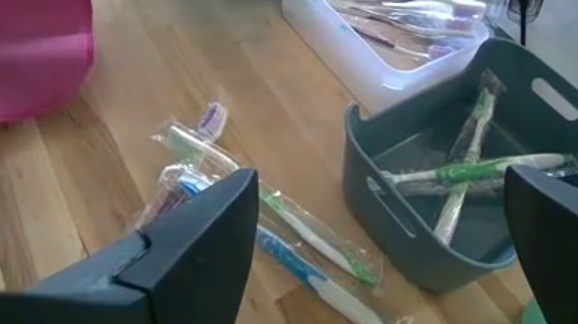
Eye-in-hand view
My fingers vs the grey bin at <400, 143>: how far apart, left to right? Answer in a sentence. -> Laterally, the grey bin at <400, 143> lies away from the gripper tips by 3.6 centimeters to the right.
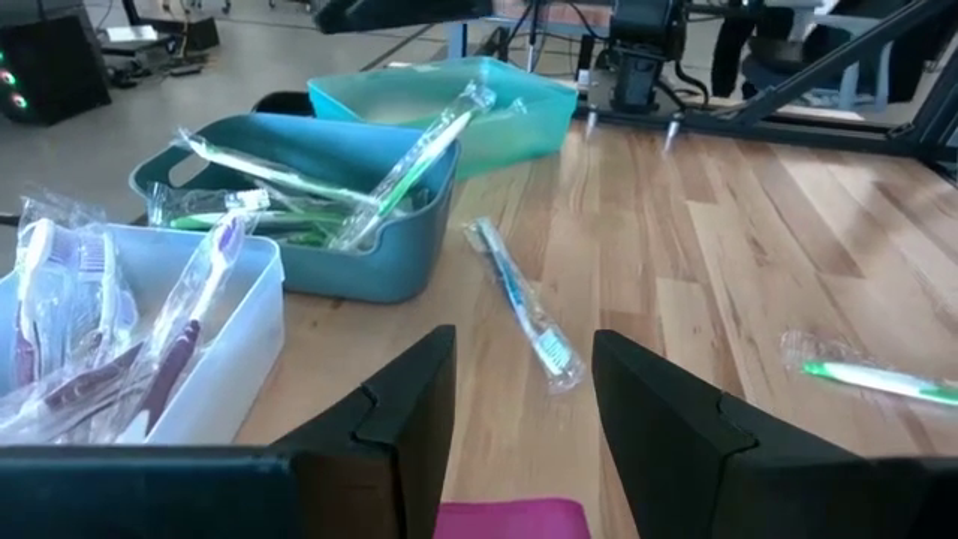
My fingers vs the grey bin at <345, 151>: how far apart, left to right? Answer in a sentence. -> Laterally, the grey bin at <345, 151> lies away from the gripper tips by 12.8 centimeters to the left.
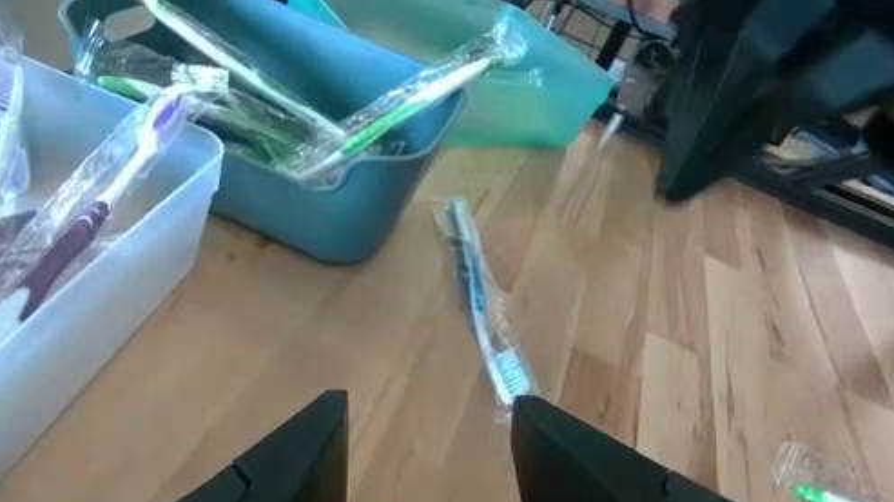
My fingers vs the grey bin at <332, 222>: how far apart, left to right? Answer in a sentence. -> Laterally, the grey bin at <332, 222> lies away from the gripper tips by 3.5 centimeters to the left.
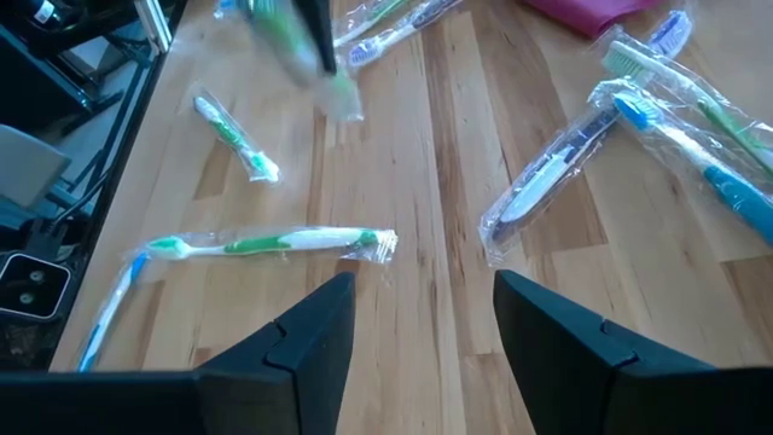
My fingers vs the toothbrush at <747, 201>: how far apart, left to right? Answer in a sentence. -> Laterally, the toothbrush at <747, 201> lies away from the gripper tips by 16.0 centimeters to the right.
